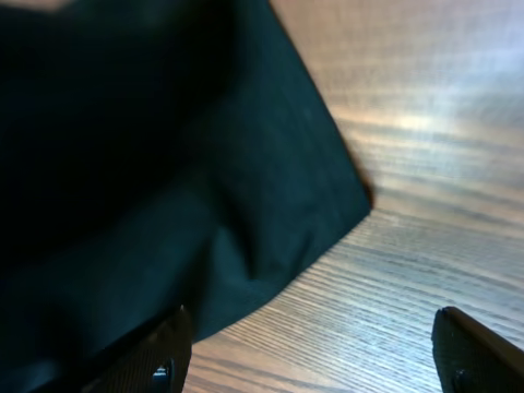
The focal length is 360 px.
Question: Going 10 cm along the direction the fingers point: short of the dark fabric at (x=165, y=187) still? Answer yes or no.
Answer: yes

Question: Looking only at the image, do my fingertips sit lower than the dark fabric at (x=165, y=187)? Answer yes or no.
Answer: yes

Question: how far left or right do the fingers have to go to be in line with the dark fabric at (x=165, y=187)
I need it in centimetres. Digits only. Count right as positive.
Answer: -9.2

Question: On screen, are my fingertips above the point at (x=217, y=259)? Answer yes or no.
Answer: no

